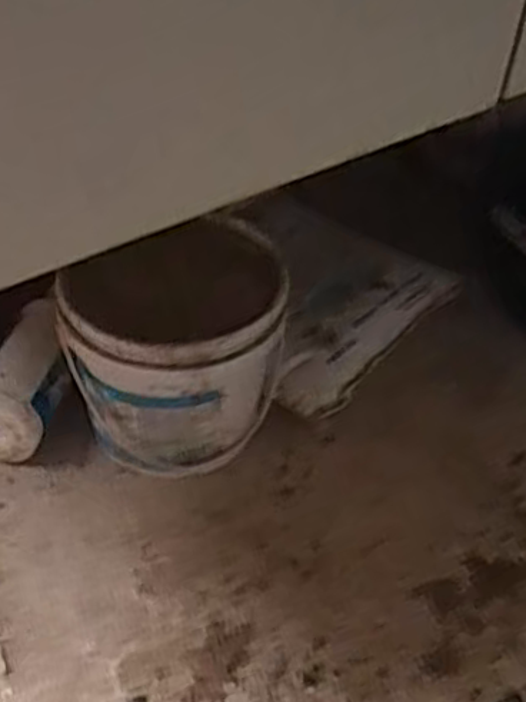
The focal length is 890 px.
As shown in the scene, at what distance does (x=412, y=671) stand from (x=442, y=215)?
0.483 meters

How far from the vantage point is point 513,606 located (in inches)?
24.54

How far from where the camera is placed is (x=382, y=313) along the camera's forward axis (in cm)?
78.1

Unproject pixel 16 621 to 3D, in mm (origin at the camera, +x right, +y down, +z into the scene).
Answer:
(-170, 187, 586)

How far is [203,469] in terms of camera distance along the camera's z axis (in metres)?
0.688

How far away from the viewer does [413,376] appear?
77.3cm

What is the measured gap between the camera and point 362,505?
680mm

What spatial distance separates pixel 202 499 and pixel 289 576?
3.56 inches

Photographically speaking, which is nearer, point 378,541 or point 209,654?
point 209,654

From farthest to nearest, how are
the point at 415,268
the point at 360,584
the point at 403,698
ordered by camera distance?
the point at 415,268 > the point at 360,584 > the point at 403,698

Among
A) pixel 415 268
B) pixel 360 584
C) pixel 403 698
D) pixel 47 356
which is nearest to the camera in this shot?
pixel 403 698

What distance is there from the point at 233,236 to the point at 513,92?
1.005 ft

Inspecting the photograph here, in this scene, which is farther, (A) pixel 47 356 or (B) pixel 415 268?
(B) pixel 415 268

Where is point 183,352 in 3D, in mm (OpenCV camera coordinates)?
(-53, 2, 584)

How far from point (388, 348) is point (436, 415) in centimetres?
7.2

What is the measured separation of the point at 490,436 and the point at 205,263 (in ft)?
0.904

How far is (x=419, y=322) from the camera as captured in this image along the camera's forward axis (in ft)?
2.642

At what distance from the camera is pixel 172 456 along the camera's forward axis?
2.181 feet

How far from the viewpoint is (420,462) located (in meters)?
0.715

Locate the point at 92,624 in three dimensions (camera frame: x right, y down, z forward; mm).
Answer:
(-118, 189, 591)

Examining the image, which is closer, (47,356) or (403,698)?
(403,698)

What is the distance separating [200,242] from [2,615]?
0.994 ft

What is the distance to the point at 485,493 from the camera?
27.50 inches
